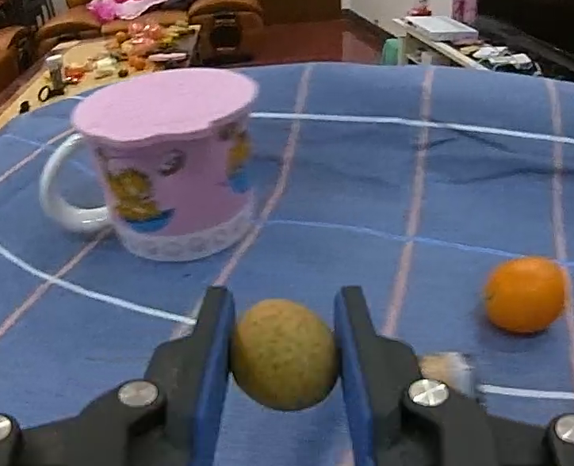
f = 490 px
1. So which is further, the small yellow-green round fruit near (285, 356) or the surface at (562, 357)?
The surface at (562, 357).
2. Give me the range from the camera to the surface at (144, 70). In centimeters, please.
Approx. 167.3 centimeters.
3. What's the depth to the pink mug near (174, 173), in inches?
Approx. 9.1 inches.
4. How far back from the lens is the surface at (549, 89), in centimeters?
Approx. 29.4 centimeters.
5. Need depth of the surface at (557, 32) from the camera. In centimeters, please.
Approx. 140.8 centimeters.
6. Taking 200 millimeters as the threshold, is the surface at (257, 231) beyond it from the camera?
Yes.
